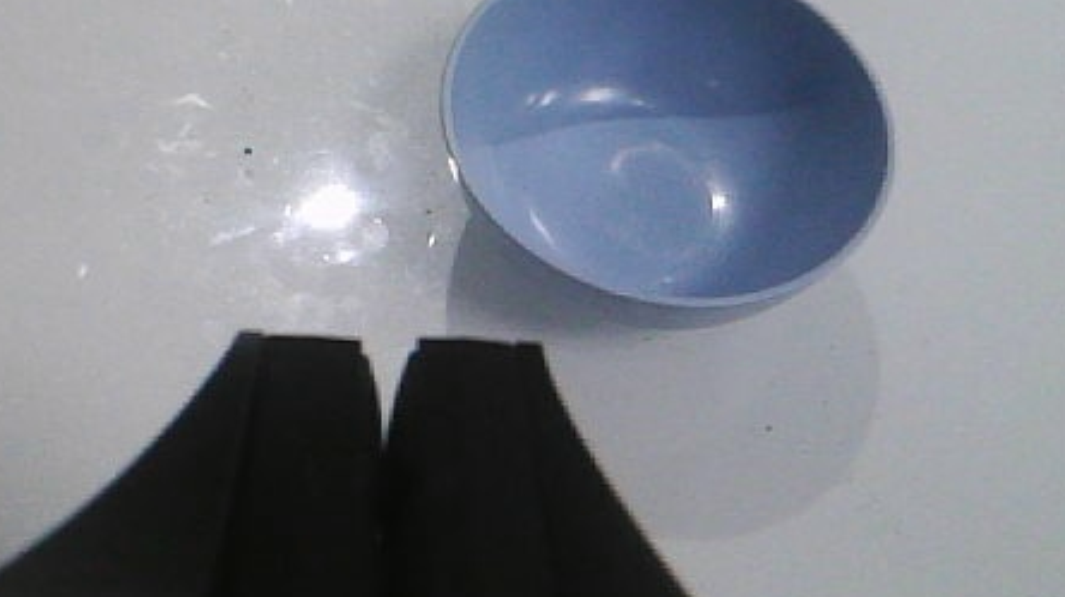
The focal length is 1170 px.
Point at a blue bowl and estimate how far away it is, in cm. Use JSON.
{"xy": [663, 123], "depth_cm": 41.2}
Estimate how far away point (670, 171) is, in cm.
40.5
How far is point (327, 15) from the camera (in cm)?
44.9
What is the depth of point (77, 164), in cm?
40.8
